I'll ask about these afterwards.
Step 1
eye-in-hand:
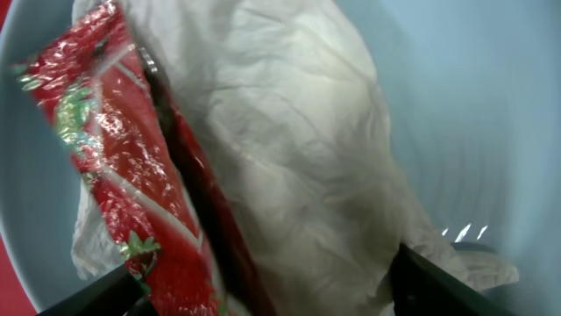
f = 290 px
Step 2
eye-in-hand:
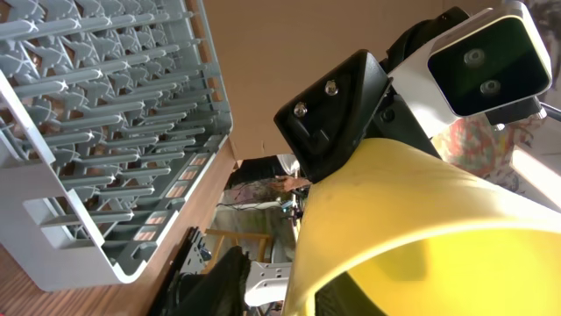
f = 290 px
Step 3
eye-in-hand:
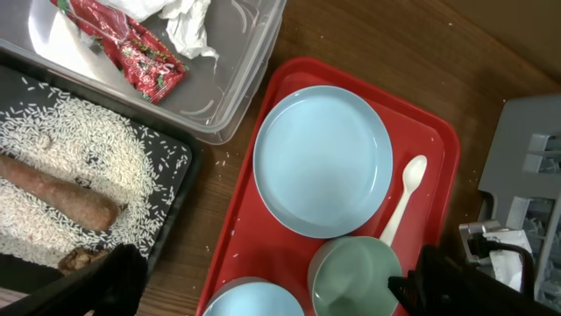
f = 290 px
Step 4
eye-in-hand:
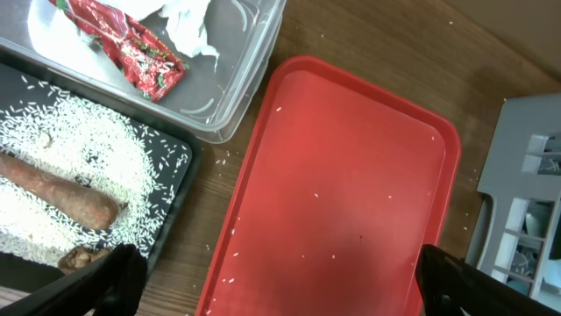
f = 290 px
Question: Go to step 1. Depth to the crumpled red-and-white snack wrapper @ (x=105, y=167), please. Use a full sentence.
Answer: The depth of the crumpled red-and-white snack wrapper @ (x=105, y=167) is 65 millimetres.

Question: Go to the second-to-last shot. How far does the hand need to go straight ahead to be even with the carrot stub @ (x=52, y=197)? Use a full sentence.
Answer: The approach depth from the fingertips to the carrot stub @ (x=52, y=197) is about 146 millimetres.

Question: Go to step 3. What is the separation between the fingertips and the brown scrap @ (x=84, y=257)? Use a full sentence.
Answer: The straight-line distance between the gripper tips and the brown scrap @ (x=84, y=257) is 280 millimetres.

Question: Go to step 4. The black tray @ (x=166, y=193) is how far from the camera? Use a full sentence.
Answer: Relative to the camera, the black tray @ (x=166, y=193) sits at a depth of 310 millimetres.

